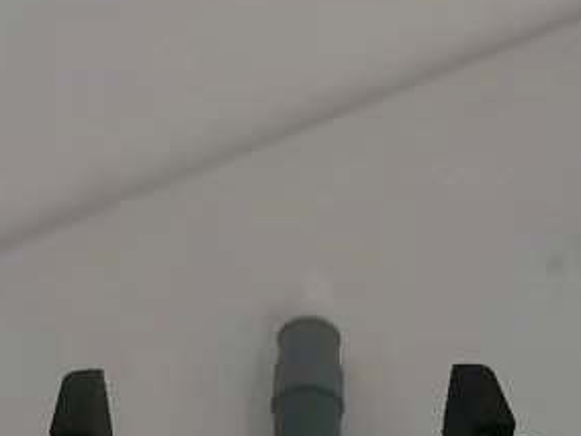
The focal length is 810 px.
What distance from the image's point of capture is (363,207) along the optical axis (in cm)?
37.4

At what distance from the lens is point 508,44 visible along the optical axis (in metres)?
0.505

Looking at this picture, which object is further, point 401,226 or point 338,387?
point 401,226

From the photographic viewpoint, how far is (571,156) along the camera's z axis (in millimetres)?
407

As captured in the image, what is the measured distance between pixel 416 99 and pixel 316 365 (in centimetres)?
22.9

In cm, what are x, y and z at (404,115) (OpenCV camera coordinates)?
(6.0, -5.3, 44.0)

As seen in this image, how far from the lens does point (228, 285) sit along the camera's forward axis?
1.091 feet

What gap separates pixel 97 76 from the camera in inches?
13.87

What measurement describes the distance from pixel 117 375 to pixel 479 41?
0.313 metres

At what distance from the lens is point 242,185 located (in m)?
0.390

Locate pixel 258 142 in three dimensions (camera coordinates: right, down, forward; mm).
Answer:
(-17, -38, 421)

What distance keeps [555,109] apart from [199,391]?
0.860ft

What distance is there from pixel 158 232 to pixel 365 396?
129mm

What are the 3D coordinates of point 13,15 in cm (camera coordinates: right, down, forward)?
(-10.8, -7.8, 31.6)

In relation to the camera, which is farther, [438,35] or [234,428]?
[438,35]

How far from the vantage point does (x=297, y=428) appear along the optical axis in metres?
0.241

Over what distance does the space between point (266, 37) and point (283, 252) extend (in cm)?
11.4

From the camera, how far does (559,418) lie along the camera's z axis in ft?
0.905

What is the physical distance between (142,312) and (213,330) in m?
0.031

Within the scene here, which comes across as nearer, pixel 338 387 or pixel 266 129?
pixel 338 387

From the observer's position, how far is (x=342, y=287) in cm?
33.1
